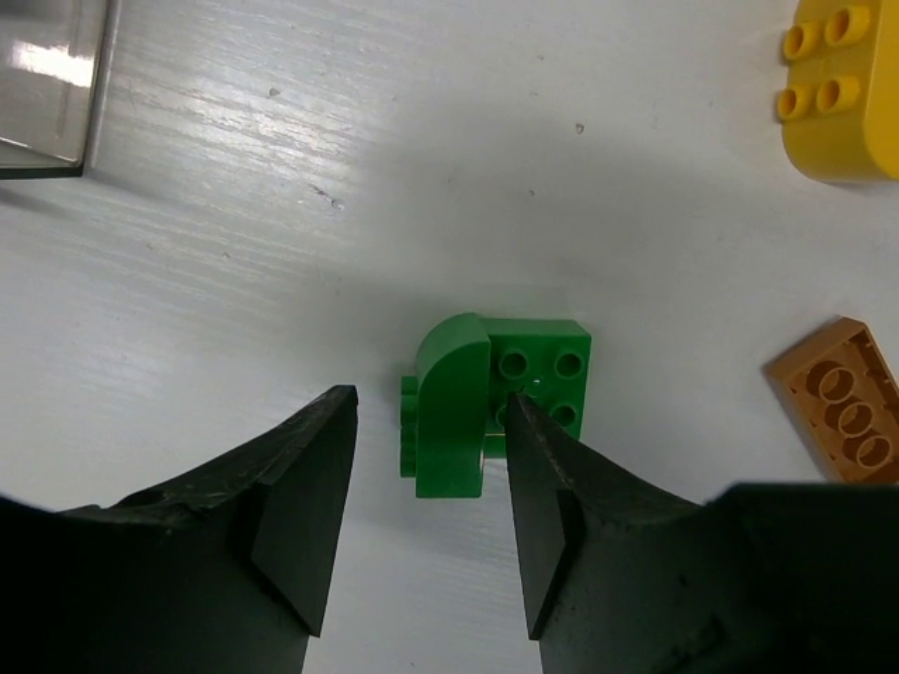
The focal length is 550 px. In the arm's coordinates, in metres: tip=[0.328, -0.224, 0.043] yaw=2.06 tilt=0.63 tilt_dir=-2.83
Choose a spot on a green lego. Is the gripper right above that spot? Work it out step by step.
Green lego: at (475, 358)
Spot straight below the gripper: (425, 395)
Gap right in the picture: about 0.014 m
Gap up in the picture: about 0.011 m
Picture right, in the arm's axes = (cos(yaw), sin(yaw)) = (cos(2.06), sin(2.06)) = (-0.470, 0.883)
Picture up, in the arm's axes = (-sin(yaw), cos(yaw)) = (-0.883, -0.470)
Move = gap right * picture right + gap up * picture up = 0.014 * (-0.470, 0.883) + 0.011 * (-0.883, -0.470) = (-0.016, 0.007) m
Target = tip + move = (0.328, -0.224) + (-0.016, 0.007) = (0.312, -0.217) m
Length of the move = sqrt((-0.016)^2 + 0.007^2) = 0.017 m
Lined up (within 0.02 m)? 0.017 < 0.02, so yes
